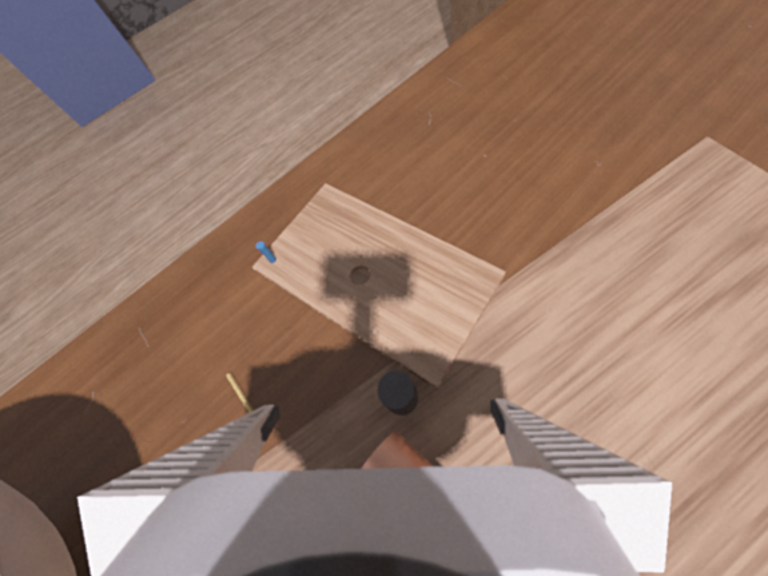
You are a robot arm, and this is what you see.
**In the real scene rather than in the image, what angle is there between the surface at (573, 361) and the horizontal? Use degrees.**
0 deg.

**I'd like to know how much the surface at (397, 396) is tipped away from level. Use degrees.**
0 deg.

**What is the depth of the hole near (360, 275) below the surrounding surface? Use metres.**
0.005 m.

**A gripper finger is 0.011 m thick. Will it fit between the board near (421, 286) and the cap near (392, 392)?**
No.

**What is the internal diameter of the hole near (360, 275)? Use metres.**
0.015 m.

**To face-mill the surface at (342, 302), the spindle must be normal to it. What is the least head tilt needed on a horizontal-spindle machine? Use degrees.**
90 deg.

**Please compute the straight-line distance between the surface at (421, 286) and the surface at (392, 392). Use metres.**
0.078 m.

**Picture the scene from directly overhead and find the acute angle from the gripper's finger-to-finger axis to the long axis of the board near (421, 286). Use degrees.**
35 deg.

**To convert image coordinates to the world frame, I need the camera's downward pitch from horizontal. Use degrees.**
64 deg.

